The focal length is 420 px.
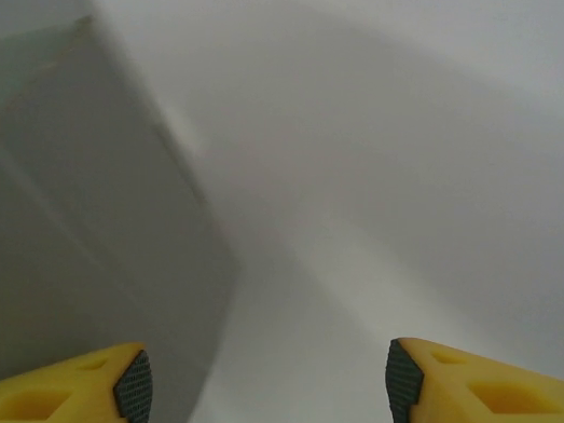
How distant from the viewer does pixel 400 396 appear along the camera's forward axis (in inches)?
3.47

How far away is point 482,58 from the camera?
10.51 inches

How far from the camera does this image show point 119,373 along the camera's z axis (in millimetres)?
76

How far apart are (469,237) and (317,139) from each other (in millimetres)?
114

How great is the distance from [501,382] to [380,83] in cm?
24.4

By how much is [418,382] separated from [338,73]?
0.851ft

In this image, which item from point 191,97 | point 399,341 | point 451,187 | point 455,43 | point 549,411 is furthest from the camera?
point 191,97

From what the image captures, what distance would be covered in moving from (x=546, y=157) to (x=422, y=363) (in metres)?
0.198

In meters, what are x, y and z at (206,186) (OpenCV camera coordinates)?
(-0.054, -0.018, 0.299)

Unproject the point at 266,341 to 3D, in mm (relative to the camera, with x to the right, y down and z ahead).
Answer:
(-9, 73, 238)

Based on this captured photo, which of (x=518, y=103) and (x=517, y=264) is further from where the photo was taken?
(x=518, y=103)

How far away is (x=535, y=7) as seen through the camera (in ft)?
0.885

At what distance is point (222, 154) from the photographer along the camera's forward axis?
1.007 feet

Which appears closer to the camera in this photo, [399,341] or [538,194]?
[399,341]

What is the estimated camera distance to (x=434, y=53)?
0.281 metres

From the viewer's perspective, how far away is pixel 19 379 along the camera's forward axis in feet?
0.237

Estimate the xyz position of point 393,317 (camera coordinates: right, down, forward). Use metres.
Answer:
(0.057, 0.055, 0.221)

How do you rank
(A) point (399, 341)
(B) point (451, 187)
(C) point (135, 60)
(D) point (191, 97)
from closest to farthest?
1. (A) point (399, 341)
2. (B) point (451, 187)
3. (D) point (191, 97)
4. (C) point (135, 60)

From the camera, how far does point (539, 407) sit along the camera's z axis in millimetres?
67

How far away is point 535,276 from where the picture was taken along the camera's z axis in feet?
0.679

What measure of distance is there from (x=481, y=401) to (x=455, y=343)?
5.97 inches

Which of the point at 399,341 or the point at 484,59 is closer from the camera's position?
the point at 399,341

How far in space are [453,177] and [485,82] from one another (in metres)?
0.068
